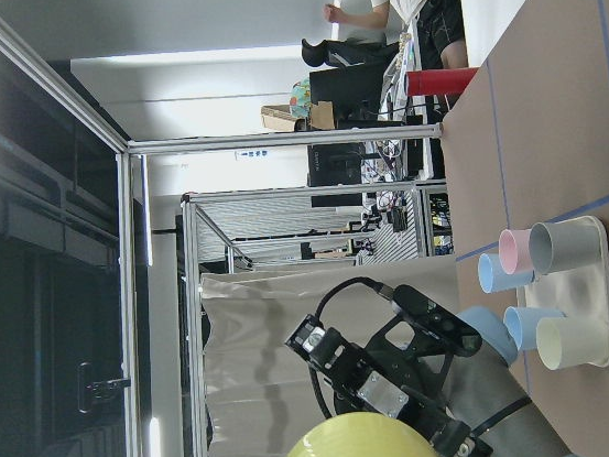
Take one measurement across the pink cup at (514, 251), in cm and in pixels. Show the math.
Actual size ≈ 6.9 cm
Opposite edges: (513, 231), (517, 272)
Size in pixels = √((517 - 513)² + (272 - 231)²) = 41 px
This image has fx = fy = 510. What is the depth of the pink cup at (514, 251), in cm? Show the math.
Distance from the camera = focal length · actual size / size in pixels = 510 · 6.9 / 41 = 85.8 cm
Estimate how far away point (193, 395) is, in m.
1.98
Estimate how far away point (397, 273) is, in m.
1.97
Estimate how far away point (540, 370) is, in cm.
96.2
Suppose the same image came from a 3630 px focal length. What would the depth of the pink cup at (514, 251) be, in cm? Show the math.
Distance from the camera = focal length · actual size / size in pixels = 3630 · 6.9 / 41 = 610.9 cm
